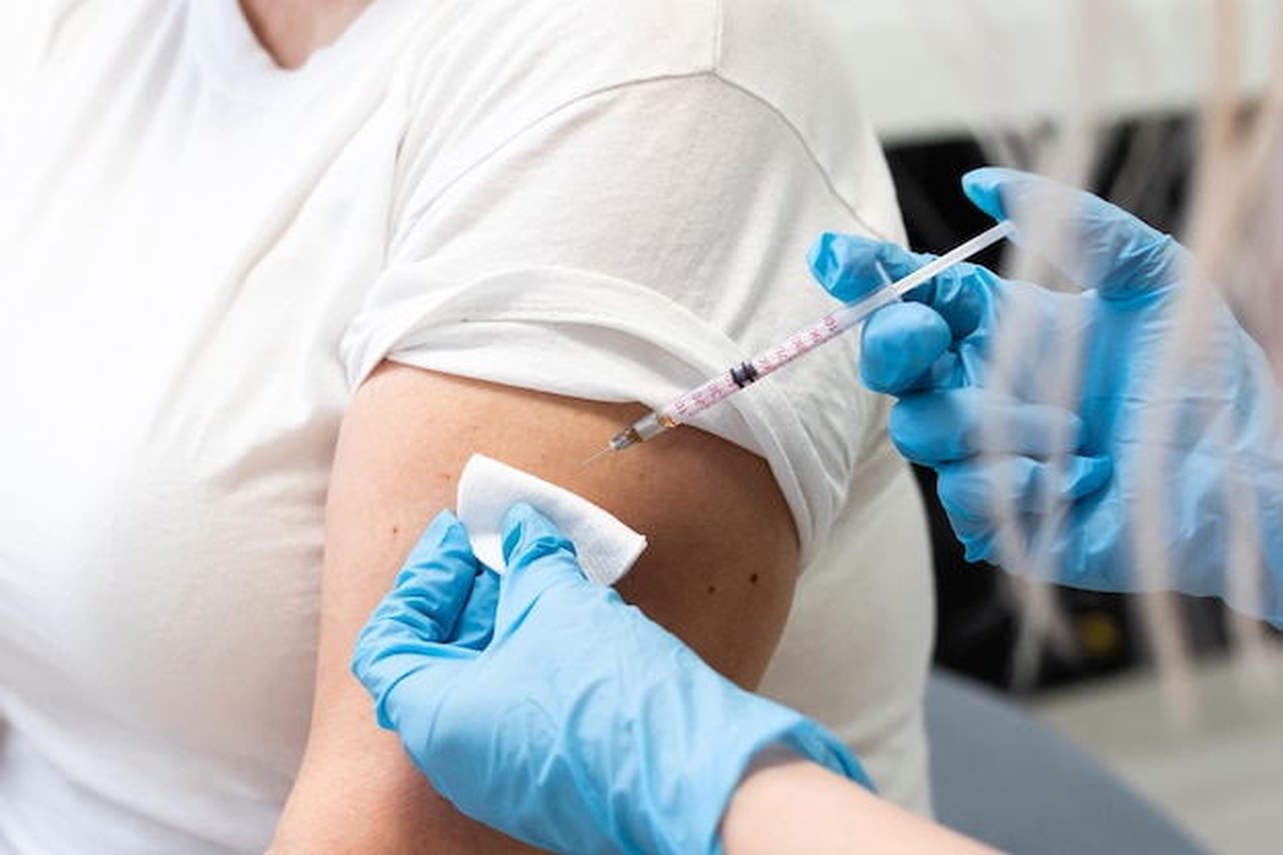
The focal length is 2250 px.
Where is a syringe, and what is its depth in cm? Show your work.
Pixel: (794, 347)
Opposite edges: (585, 462), (1011, 224)
Size in pixels = √((1011 − 585)² + (462 − 224)²) = 488 px
True size ≈ 13.8 cm
Depth = focal length × true size / size in pixels = 2250 × 13.8 / 488 = 63.6 cm
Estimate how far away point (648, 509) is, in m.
0.634
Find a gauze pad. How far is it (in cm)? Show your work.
Pixel: (554, 505)
Opposite edges: (460, 489), (640, 554)
Size in pixels = √((640 − 460)² + (554 − 489)²) = 191 px
True size ≈ 5.4 cm
Depth = focal length × true size / size in pixels = 2250 × 5.4 / 191 = 63.6 cm
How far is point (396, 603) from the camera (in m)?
0.627
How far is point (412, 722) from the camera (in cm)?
61.1
